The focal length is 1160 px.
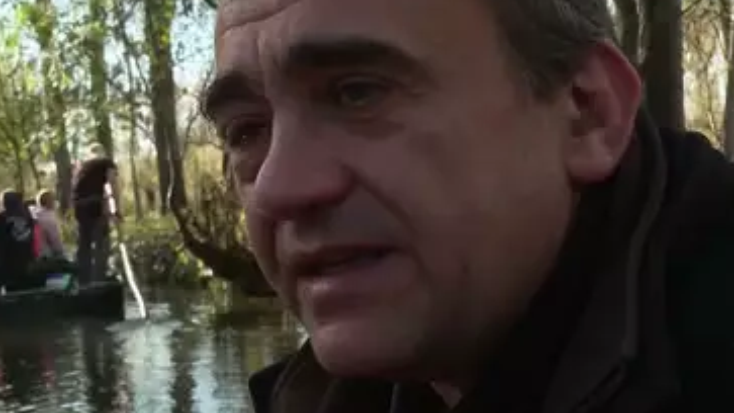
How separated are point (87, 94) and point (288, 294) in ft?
37.6

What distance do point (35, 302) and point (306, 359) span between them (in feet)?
25.1

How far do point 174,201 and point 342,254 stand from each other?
348 inches

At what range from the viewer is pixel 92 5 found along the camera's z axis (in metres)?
7.91

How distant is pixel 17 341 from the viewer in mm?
7804

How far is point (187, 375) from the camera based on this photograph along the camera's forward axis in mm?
6365

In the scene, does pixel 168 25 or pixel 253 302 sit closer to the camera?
pixel 168 25

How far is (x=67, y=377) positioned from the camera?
6.34 m

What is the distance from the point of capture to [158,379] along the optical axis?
6260 mm

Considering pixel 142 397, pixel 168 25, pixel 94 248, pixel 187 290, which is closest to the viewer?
pixel 142 397

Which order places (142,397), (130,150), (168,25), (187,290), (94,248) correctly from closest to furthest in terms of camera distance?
1. (142,397)
2. (168,25)
3. (94,248)
4. (187,290)
5. (130,150)

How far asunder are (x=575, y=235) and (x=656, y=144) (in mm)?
81

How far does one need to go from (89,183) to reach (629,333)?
9.08m

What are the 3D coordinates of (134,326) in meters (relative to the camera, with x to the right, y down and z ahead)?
(-1.75, 0.91, 8.65)

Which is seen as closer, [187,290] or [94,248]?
[94,248]

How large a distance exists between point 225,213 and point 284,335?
1907 millimetres

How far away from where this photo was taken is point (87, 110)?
12691mm

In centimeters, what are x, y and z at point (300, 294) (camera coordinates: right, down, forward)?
(-4, 6, 74)

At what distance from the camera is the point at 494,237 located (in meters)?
0.70

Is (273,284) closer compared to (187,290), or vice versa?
(273,284)

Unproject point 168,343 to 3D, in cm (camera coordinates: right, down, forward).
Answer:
(-133, 92, 775)

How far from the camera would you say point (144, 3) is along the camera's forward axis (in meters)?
7.41

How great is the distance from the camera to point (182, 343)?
773 cm
